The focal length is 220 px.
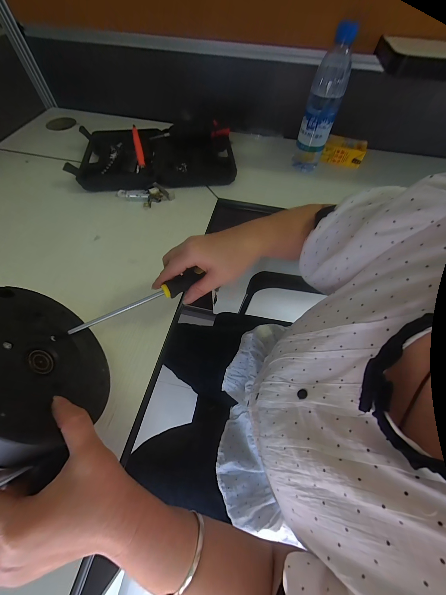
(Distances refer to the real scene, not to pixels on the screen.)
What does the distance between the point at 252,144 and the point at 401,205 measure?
0.490 meters

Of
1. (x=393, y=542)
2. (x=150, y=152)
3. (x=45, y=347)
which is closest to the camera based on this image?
(x=393, y=542)

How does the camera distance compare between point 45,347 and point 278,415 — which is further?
point 278,415

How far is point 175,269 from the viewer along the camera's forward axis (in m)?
0.254

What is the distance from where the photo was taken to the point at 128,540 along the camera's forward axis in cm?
17.0

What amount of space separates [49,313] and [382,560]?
33.8 centimetres

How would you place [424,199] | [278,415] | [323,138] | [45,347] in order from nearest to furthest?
[424,199] → [45,347] → [278,415] → [323,138]

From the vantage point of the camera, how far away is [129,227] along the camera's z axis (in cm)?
43.7

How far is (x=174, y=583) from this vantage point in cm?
18.5

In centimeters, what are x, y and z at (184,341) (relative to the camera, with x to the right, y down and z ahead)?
(-10.2, 11.5, 58.0)

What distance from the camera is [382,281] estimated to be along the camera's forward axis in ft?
0.720

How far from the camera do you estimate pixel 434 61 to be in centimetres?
34.6

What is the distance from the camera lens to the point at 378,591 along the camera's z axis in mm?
140

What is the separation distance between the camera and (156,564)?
179 mm

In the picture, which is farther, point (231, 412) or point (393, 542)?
point (231, 412)

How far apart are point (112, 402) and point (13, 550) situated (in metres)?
0.143

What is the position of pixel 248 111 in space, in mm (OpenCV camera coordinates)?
(63, -466, 554)

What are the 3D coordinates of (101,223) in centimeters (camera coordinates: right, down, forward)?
(-24.2, -14.6, 43.9)

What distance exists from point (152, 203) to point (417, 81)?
20.00 inches

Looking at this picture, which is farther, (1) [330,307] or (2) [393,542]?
(1) [330,307]

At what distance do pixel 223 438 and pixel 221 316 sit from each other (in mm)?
312

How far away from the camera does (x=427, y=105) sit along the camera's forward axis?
1.416ft

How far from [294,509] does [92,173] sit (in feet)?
2.105
